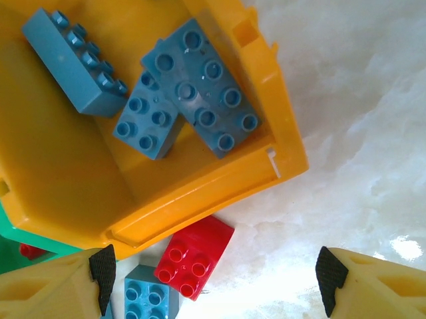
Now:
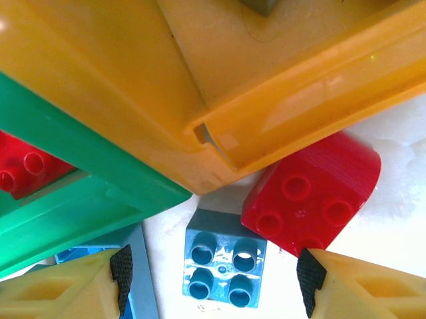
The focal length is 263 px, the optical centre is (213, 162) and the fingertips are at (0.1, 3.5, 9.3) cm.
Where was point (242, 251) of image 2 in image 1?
[153, 292]
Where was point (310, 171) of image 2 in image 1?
[186, 244]
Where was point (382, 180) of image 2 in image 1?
[241, 247]
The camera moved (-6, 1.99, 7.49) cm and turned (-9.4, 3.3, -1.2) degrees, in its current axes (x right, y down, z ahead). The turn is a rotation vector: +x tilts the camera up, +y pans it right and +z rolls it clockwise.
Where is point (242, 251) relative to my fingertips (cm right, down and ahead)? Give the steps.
Same point in image 1: (153, 292)
Lens distortion: small
Corrected for the turn = (153, 292) rotated by (9.4, -3.3, 1.2) degrees = (139, 242)
Shift in x = 139 − 242 = -103 px
Pixels from centre = 139 − 213 = -74 px
Depth = (focal length × move right − pixels from centre × move ahead) / shift = (263 × (-6) − (-74) × 7.49) / (-103) = (-1578 − (-554.26)) / (-103) = -1023.74 / (-103) = 9.9 cm
Right of the camera = (x − centre x) × depth / focal length = (242 − 213) × 9.9 / 263 = 1.1 cm
Down from the camera = (y − centre y) × depth / focal length = (251 − 162) × 9.9 / 263 = 3.4 cm
From the fingertips = (right, down, depth) − fingertips = (1.1, 3.4, 9.9) − (0.1, 3.5, 9.3) = (1.0, -0.1, 0.6) cm
Between the fingers? maybe
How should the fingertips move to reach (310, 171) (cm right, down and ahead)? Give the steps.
Same point in image 1: (186, 244)
Lens distortion: small
Corrected for the turn = (186, 244) rotated by (9.4, -3.3, 1.2) degrees = (171, 198)
Shift in x = 171 − 310 = -139 px
Pixels from centre = 171 − 213 = -42 px
Depth = (focal length × move right − pixels from centre × move ahead) / shift = (263 × (-6) − (-42) × 7.49) / (-139) = (-1578 − (-314.58)) / (-139) = -1263.42 / (-139) = 9.1 cm
Right of the camera = (x − centre x) × depth / focal length = (310 − 213) × 9.1 / 263 = 3.4 cm
Down from the camera = (y − centre y) × depth / focal length = (171 − 162) × 9.1 / 263 = 0.3 cm
From the fingertips = (right, down, depth) − fingertips = (3.4, 0.3, 9.1) − (0.1, 3.5, 9.3) = (3.3, -3.2, -0.2) cm
Between the fingers? no
